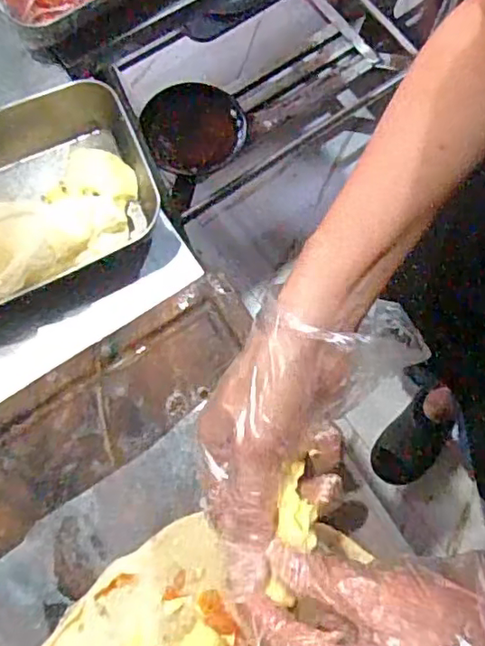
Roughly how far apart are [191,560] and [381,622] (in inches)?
6.56

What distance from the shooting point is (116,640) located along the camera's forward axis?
399mm

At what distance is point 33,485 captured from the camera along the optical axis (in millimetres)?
418

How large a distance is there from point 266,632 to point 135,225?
311 millimetres

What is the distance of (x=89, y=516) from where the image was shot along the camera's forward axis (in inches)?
16.20

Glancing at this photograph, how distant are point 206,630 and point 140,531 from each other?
0.069m

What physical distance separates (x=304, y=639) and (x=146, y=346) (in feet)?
0.710

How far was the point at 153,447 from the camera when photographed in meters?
0.415

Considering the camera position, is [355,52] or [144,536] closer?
[144,536]

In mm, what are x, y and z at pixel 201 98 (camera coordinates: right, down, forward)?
(-84, -458, 1124)

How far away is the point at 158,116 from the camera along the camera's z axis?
3.617 ft

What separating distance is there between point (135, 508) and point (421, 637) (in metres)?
0.206

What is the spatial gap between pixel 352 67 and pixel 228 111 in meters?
0.301

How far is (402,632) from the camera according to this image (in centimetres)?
25.9

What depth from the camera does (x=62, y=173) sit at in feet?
1.616

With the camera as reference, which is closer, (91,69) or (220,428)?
(220,428)

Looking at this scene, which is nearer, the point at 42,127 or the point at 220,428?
the point at 220,428

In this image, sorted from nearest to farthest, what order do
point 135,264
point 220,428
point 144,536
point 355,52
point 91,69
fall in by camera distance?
point 220,428 → point 144,536 → point 135,264 → point 91,69 → point 355,52

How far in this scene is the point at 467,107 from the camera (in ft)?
1.026

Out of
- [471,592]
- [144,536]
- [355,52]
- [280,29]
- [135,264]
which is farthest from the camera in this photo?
[280,29]

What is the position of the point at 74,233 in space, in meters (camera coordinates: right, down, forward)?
(-0.127, -0.072, 0.449)

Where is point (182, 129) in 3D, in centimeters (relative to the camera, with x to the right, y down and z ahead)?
(-12.0, -39.0, 112.0)

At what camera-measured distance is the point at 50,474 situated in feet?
1.374
